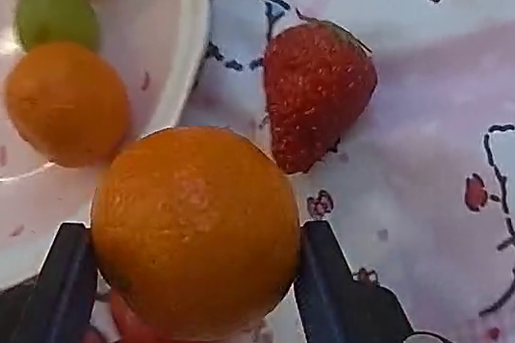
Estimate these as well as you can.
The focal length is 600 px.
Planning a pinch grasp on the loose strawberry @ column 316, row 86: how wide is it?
~30 mm
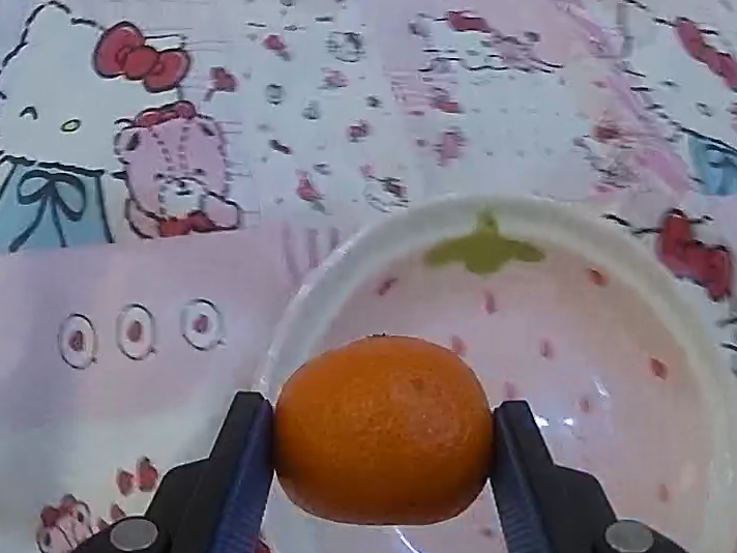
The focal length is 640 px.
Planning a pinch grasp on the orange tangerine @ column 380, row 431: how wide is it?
~39 mm
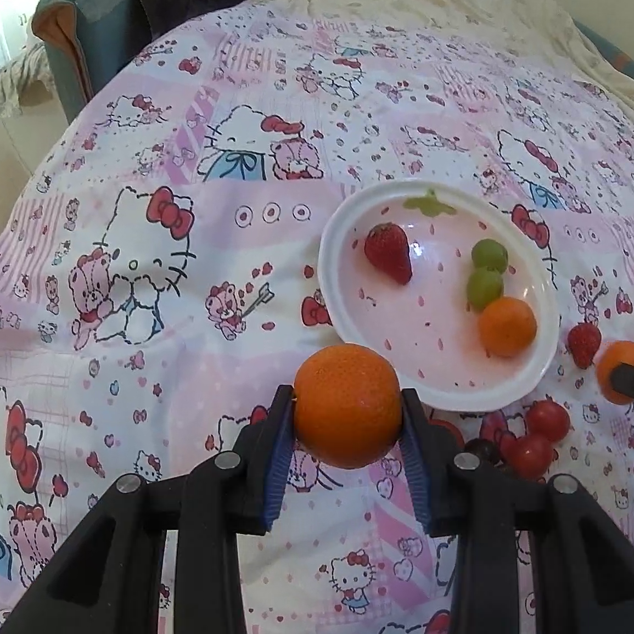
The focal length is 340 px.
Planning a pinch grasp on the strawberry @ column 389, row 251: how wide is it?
~32 mm
